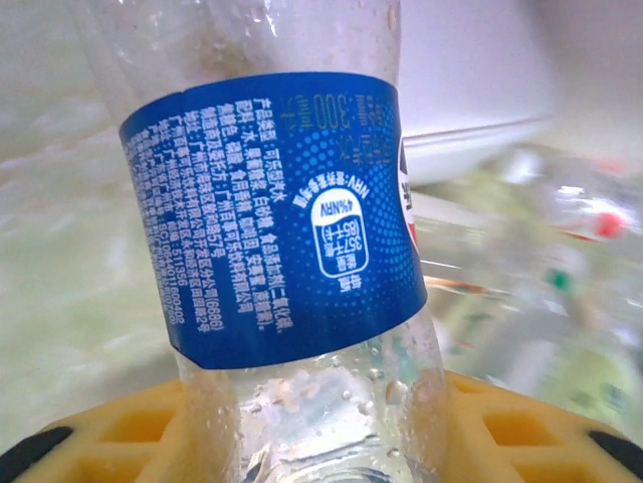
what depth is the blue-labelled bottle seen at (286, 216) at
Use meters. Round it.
0.06
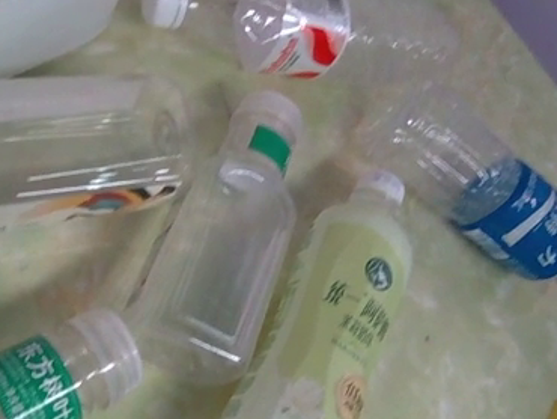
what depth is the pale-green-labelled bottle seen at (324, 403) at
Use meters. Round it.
0.26
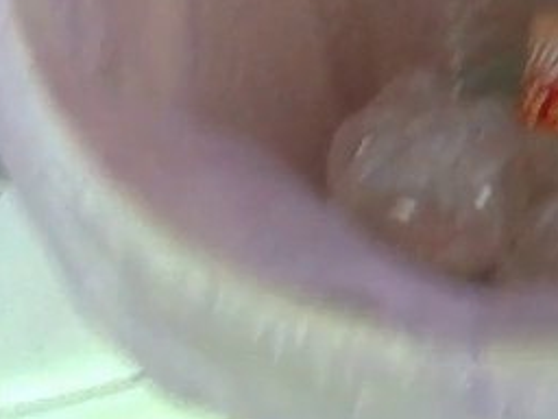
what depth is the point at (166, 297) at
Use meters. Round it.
0.17
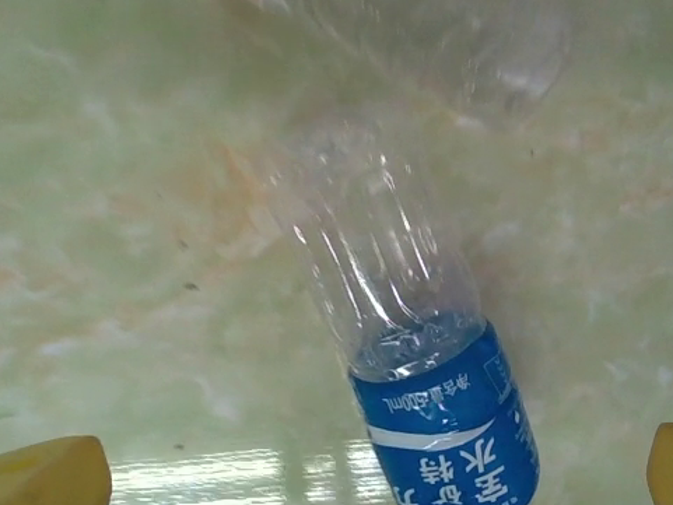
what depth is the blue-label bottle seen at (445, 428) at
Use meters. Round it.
0.19
